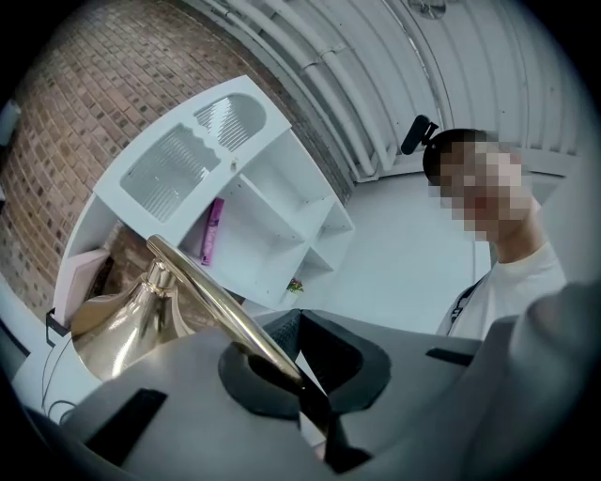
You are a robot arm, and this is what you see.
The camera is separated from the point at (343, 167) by 134.5 cm.
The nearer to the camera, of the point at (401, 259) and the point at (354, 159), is the point at (401, 259).
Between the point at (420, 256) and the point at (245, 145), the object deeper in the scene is the point at (420, 256).
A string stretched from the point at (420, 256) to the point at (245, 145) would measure 105.3 cm.
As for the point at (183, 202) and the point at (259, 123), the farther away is the point at (259, 123).
